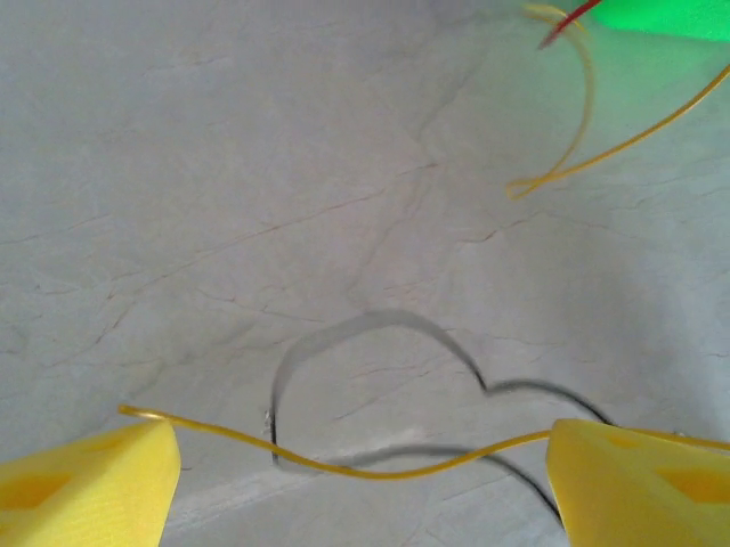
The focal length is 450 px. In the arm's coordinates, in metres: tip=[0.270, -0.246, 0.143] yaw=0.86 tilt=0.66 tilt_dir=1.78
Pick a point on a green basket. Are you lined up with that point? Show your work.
Green basket: at (703, 19)
Spot straight below the gripper: (244, 367)
Gap right in the picture ≈ 0.274 m
Gap up in the picture ≈ 0.204 m
Picture right, in the arm's axes = (cos(yaw), sin(yaw)) = (cos(0.86), sin(0.86)) = (0.652, 0.758)
Picture up, in the arm's axes = (-sin(yaw), cos(yaw)) = (-0.758, 0.652)
Move = gap right × picture right + gap up × picture up = 0.274 × (0.652, 0.758) + 0.204 × (-0.758, 0.652) = (0.024, 0.341) m
New position = tip + move = (0.270, -0.246) + (0.024, 0.341) = (0.294, 0.095) m
Distance to move = √(0.024² + 0.341²) = 0.342 m
Lined up (within 0.02 m)? 0.342 ≥ 0.02, so no
